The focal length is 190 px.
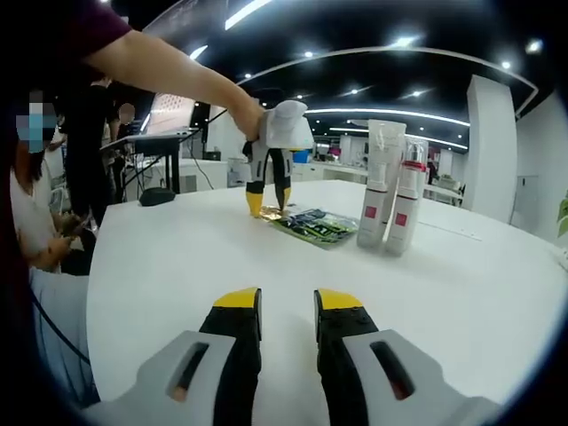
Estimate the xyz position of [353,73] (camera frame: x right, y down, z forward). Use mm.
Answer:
(1307, -2671, 2838)

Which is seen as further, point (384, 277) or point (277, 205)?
point (277, 205)

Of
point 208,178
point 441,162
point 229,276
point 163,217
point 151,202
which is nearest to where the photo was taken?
point 229,276

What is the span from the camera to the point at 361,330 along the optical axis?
6.5cm

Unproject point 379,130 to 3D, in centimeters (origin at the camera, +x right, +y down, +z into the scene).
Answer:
(13.6, -11.5, 23.8)

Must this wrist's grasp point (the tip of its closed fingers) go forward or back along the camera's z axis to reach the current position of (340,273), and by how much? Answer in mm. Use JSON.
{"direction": "forward", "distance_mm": 66}

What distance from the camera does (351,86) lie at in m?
3.430

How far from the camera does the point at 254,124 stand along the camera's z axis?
0.926ft

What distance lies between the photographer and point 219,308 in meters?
0.082

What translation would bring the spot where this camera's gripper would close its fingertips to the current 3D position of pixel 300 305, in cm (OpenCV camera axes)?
(0.0, 2.8, 1.7)

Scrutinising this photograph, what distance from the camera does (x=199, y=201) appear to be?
0.427 metres

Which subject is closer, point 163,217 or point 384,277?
point 384,277

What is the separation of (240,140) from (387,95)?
12.617 feet

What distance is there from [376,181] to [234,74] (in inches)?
176.37

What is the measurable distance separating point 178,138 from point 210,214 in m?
0.375

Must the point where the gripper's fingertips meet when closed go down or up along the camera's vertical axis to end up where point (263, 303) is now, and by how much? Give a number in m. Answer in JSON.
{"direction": "down", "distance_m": 0.025}

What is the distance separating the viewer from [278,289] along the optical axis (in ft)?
0.536

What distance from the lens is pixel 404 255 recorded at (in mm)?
235

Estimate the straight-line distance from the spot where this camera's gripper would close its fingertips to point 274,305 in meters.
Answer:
0.038

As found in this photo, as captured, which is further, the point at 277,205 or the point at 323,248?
the point at 277,205

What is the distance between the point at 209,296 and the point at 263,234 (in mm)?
149

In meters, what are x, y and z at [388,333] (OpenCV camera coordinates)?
(0.043, 0.053, 0.058)

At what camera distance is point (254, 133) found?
0.944 ft

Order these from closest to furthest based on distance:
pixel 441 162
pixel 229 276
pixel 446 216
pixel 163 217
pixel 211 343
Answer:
pixel 211 343 < pixel 229 276 < pixel 163 217 < pixel 446 216 < pixel 441 162

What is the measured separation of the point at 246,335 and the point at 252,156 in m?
0.272

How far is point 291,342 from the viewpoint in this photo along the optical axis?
0.349ft

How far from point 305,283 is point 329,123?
5.816 m
